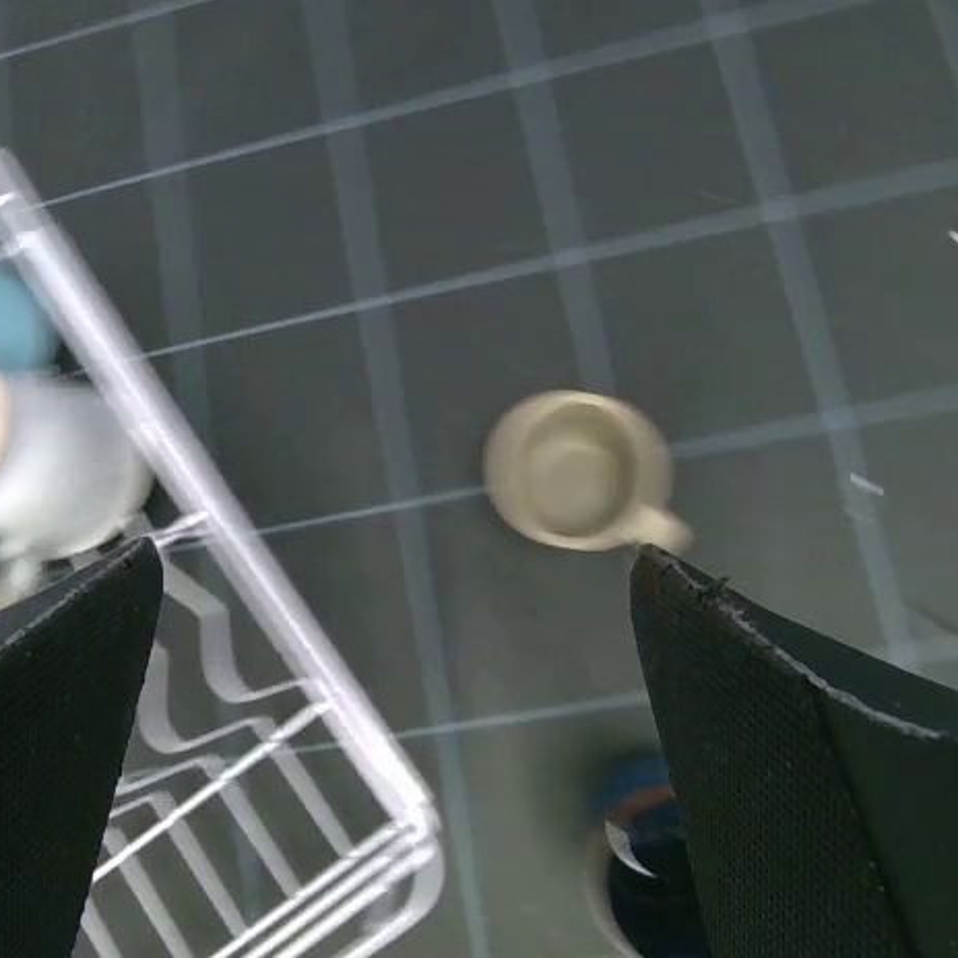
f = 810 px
> find the forward offset of the dish rack seen at <273, 824> from the fingertips along the gripper's axis
0.032 metres or so.
> Please report the left/right offset of the dish rack seen at <273, 824> from the gripper.
Around 0.062 metres left.
